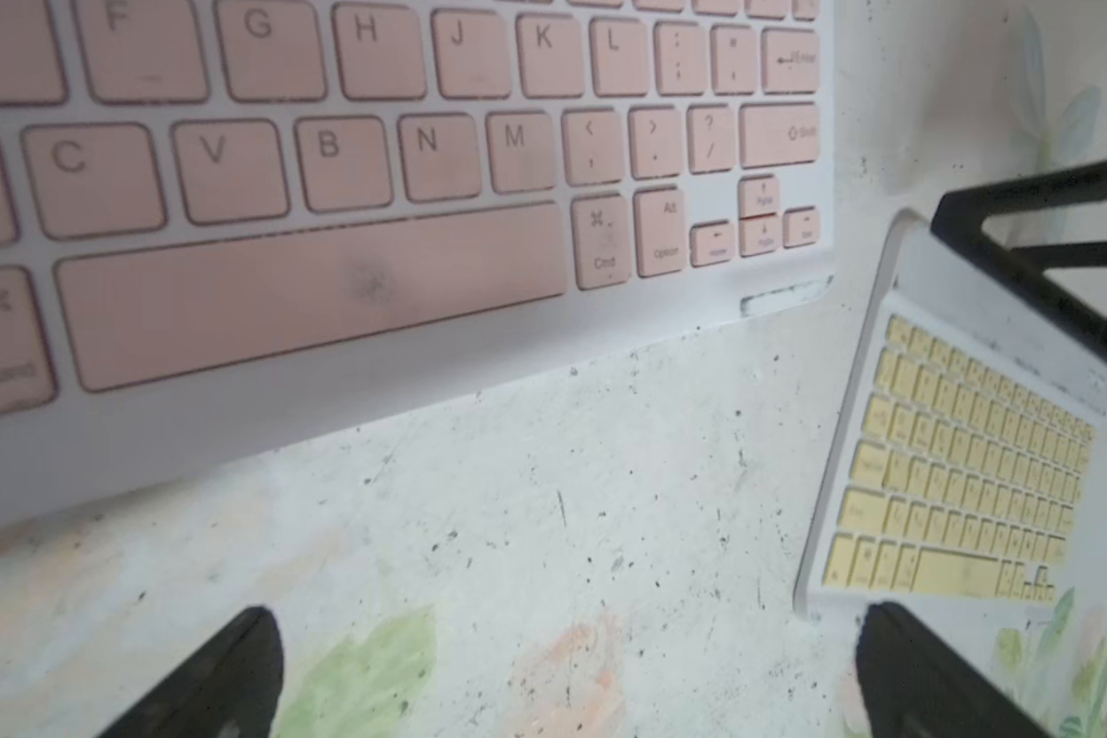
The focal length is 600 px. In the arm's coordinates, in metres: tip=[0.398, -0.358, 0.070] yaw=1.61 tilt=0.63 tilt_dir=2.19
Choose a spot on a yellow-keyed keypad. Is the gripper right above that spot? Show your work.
Yellow-keyed keypad: at (961, 462)
Where the gripper would land: (453, 496)
Offset right in the image ~ 0.246 m
Offset up in the image ~ -0.046 m, after correcting for the viewing angle (in raw pixels, the point is above the landing spot)
Image right, in the arm's axes = (cos(yaw), sin(yaw)) = (cos(1.61), sin(1.61)) = (-0.039, 0.999)
Image up, in the arm's axes = (-sin(yaw), cos(yaw)) = (-0.999, -0.039)
Move = offset right * image right + offset up * image up = 0.246 * (-0.039, 0.999) + (-0.046) * (-0.999, -0.039) = (0.036, 0.248) m
New position = tip + move = (0.398, -0.358) + (0.036, 0.248) = (0.434, -0.110) m
Distance to move = sqrt(0.036**2 + 0.248**2) = 0.251 m
Lined up (within 0.02 m)? 0.251 >= 0.02, so no
